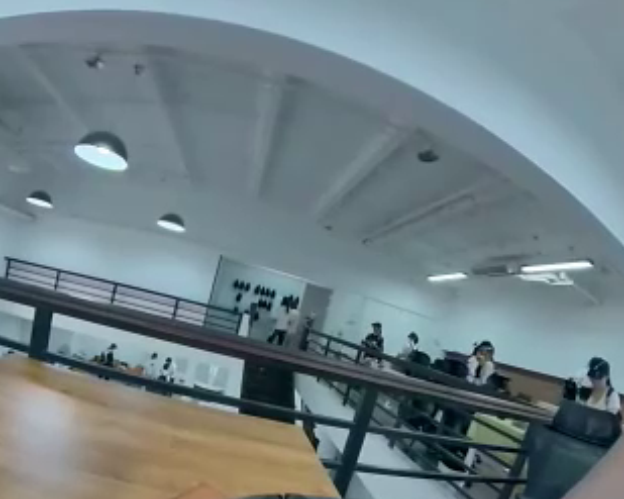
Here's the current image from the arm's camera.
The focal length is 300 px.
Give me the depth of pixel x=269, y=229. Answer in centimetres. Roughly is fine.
628 centimetres
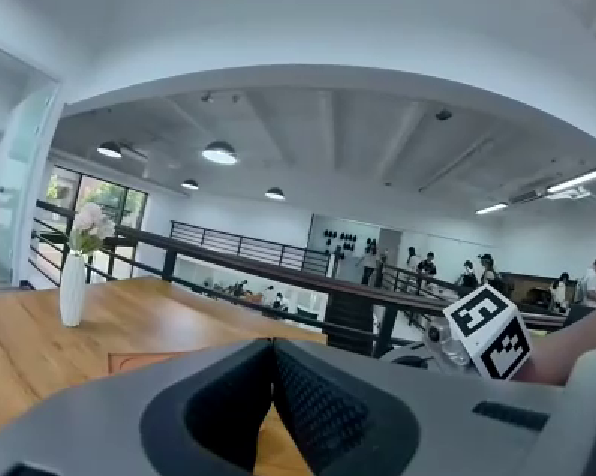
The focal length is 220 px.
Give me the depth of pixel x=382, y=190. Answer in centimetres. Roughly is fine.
593 centimetres
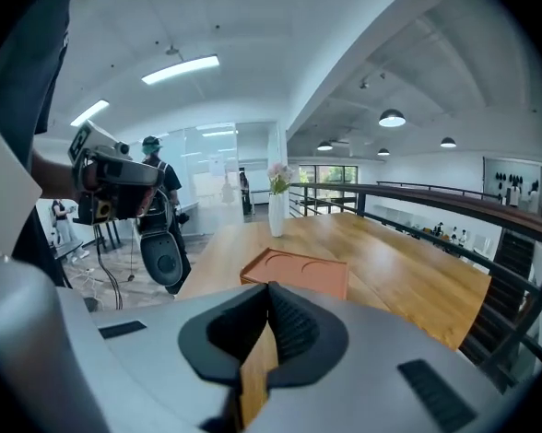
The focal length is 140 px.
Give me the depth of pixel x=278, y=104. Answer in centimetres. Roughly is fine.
258 centimetres
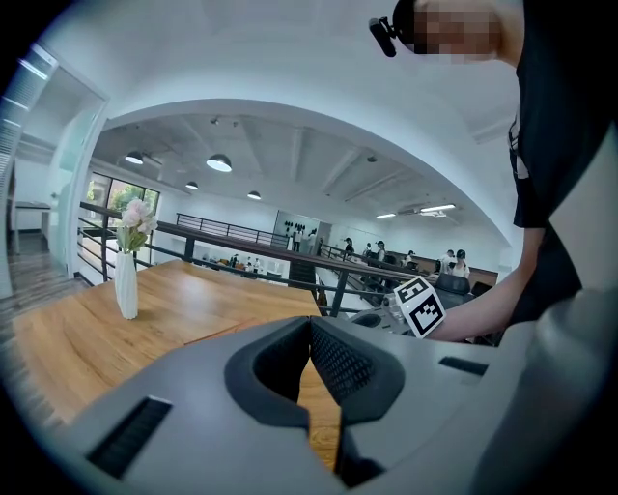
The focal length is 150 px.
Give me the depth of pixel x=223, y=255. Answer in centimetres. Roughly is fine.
502 centimetres
